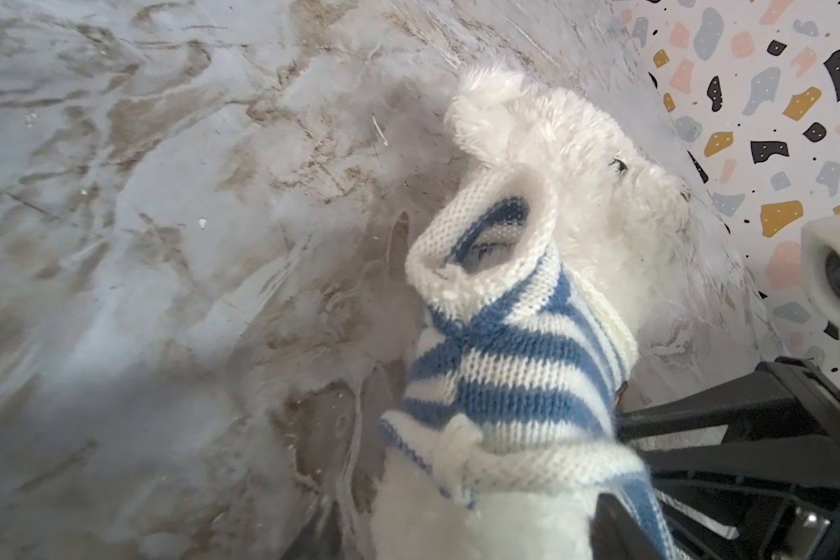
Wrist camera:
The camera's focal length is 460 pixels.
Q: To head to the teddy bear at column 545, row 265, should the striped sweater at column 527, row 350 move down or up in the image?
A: up
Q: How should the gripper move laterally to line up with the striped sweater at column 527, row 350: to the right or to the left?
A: right
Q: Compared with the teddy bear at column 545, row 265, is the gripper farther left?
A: yep
